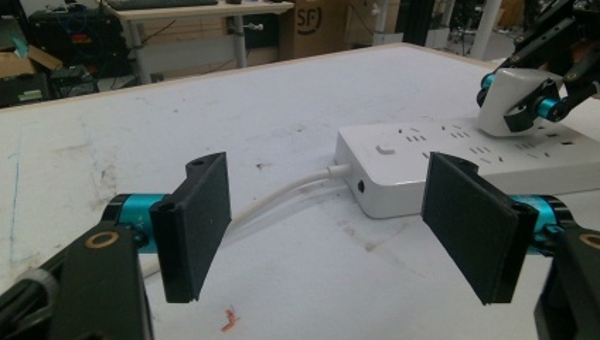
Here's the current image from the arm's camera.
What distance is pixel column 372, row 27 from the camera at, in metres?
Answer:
Roughly 2.60 metres from the viewpoint.
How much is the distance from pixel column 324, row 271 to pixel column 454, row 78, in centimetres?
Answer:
approx 43 centimetres
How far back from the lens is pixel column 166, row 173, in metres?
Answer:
0.25 metres, roughly.
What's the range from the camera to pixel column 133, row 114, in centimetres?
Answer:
Somewhere near 35 centimetres.
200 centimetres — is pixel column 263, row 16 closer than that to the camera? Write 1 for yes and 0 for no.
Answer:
0
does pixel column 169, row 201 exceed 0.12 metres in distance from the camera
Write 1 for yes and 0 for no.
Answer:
0
